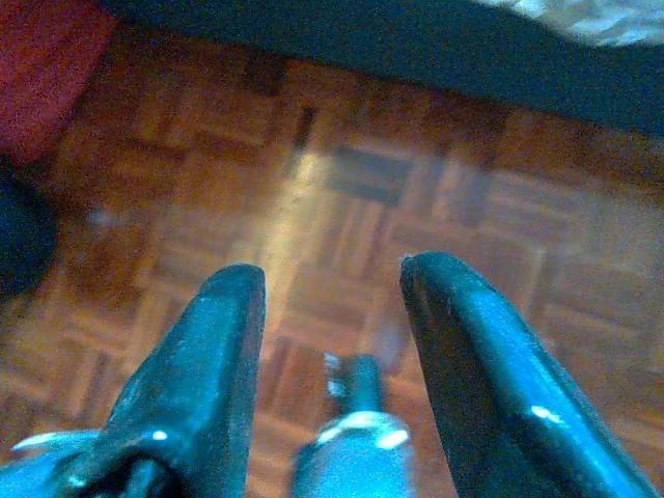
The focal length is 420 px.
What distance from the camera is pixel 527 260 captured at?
64.6 centimetres

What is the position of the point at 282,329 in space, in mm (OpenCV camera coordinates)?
(-77, 136, 685)

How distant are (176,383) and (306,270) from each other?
633mm

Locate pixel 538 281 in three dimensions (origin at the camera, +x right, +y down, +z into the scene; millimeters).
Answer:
(322, 54, 640)

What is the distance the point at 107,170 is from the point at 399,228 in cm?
56.7

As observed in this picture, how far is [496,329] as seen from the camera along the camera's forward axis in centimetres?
6.3

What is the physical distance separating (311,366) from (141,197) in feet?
1.451

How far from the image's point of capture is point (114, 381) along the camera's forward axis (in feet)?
2.367

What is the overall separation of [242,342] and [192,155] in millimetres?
765

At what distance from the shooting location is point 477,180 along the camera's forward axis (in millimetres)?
669

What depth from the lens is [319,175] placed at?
705 mm

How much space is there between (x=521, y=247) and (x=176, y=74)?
2.288 ft

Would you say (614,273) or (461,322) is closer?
(461,322)

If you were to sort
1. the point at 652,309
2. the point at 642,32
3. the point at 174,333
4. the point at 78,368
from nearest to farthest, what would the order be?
the point at 174,333 → the point at 642,32 → the point at 652,309 → the point at 78,368

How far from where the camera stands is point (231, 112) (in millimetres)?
766

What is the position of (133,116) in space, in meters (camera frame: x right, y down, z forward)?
(-0.381, -0.251, 0.806)

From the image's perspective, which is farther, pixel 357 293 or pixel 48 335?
pixel 48 335

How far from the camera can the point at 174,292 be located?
2.375ft

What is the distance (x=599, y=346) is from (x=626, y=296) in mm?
85

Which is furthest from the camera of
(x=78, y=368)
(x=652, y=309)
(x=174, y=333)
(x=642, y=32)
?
(x=78, y=368)

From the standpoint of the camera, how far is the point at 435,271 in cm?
8.3

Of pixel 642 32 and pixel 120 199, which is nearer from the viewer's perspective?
pixel 642 32

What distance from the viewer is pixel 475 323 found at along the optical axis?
65 millimetres
